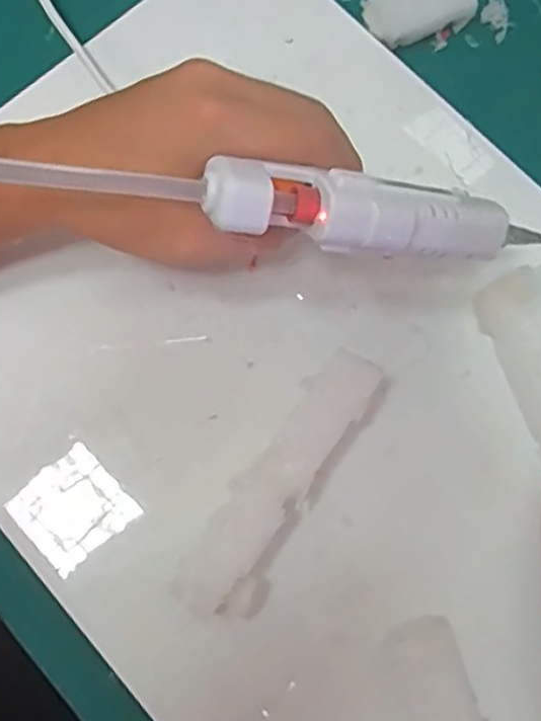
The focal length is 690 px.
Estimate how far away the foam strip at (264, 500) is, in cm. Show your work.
Endpoints: (351, 354), (202, 614)
Real span ~ 13.1 cm
Span in pixels = sqrt((351 - 202)**2 + (614 - 354)**2) = 300 px
Depth = focal length * real span / span in pixels = 690 * 13.1 / 300 = 30.1 cm
